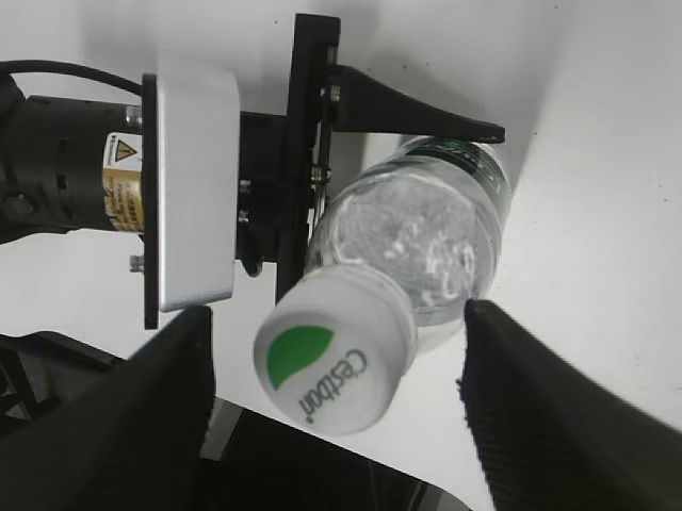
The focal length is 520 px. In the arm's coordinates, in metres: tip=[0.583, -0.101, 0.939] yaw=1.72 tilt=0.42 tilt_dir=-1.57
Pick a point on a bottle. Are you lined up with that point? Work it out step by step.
Bottle: pixel (403, 247)
Spot straight below the gripper: (338, 345)
Offset right in the image ≈ 0.006 m
Offset up in the image ≈ 0.012 m
Image right, in the arm's axes = (cos(yaw), sin(yaw)) = (cos(1.72), sin(1.72)) = (-0.149, 0.989)
Image up, in the arm's axes = (-sin(yaw), cos(yaw)) = (-0.989, -0.149)
Move = offset right × image right + offset up × image up = 0.006 × (-0.149, 0.989) + 0.012 × (-0.989, -0.149) = (-0.013, 0.004) m
Goal = tip + move = (0.583, -0.101) + (-0.013, 0.004) = (0.570, -0.097) m
Distance to move = √((-0.013)² + 0.004²) = 0.014 m
Lined up (within 0.02 m)? 0.014 < 0.02, so yes
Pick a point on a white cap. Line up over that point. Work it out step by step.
White cap: pixel (335, 348)
Spot straight below the gripper: (338, 345)
Offset right in the image ≈ 0.005 m
Offset up in the image ≈ 0.009 m
Image right, in the arm's axes = (cos(yaw), sin(yaw)) = (cos(1.72), sin(1.72)) = (-0.149, 0.989)
Image up, in the arm's axes = (-sin(yaw), cos(yaw)) = (-0.989, -0.149)
Move = offset right × image right + offset up × image up = 0.005 × (-0.149, 0.989) + 0.009 × (-0.989, -0.149) = (-0.010, 0.004) m
Goal = tip + move = (0.583, -0.101) + (-0.010, 0.004) = (0.573, -0.097) m
Distance to move = √((-0.010)² + 0.004²) = 0.011 m
Lined up before moving (within 0.02 m)? 0.011 < 0.02, so yes
